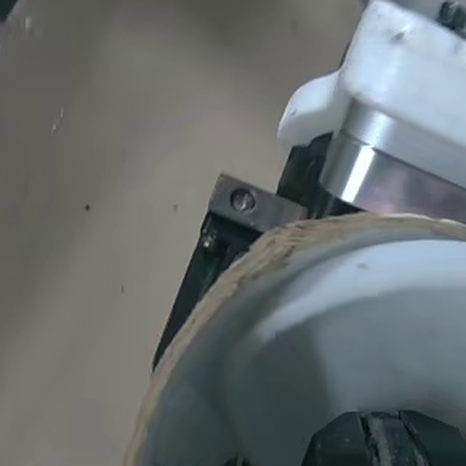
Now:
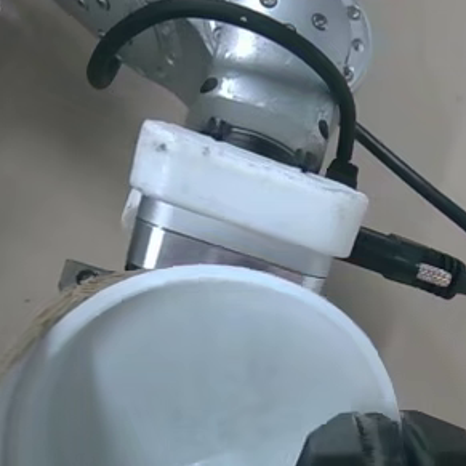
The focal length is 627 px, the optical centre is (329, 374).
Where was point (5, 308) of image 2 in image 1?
[150, 215]
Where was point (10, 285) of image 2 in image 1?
[156, 191]
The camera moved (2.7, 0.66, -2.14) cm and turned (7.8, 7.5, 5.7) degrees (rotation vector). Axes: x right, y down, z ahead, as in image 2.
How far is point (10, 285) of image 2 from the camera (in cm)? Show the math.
Match in image 1: (156, 191)
Lens distortion: small
Without the rotation = (156, 191) rotated by (-7.8, -7.5, -5.7) degrees = (57, 297)
Shift in x = 57 − 10 = 47 px
Pixels from centre = 57 − 329 = -272 px
Depth = (focal length × move right − pixels from centre × move ahead) / shift = (627 × 2.7 − (-272) × (-2.14)) / 47 = (1692.9 − 582.08) / 47 = 1110.82 / 47 = 23.6 cm
